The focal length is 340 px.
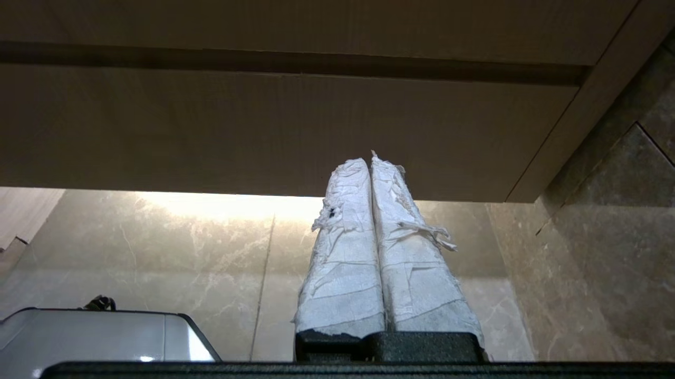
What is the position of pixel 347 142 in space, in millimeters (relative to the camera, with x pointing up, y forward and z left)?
(80, 547, -10)

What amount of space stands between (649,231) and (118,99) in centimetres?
75.8

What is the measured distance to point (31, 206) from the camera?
79.0cm

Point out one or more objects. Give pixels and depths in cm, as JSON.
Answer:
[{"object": "drawer", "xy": [263, 127], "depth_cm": 52.4}]

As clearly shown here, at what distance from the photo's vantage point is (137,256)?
0.783 metres

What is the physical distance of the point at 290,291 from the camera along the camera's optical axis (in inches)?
29.38

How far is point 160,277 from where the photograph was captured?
2.472 ft

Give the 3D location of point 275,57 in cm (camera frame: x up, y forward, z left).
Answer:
(17.6, 44.2, 8.7)

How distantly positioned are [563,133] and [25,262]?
1.126 m

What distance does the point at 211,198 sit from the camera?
888 mm

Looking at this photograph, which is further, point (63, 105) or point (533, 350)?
point (533, 350)

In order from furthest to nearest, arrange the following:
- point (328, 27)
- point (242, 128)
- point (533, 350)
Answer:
point (533, 350) > point (242, 128) > point (328, 27)

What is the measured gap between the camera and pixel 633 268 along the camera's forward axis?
0.471 m

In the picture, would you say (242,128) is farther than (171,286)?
No

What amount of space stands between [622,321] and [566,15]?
0.434 m

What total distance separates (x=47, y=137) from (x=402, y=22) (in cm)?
58.2

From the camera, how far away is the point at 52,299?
2.350ft

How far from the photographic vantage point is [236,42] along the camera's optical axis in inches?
16.64
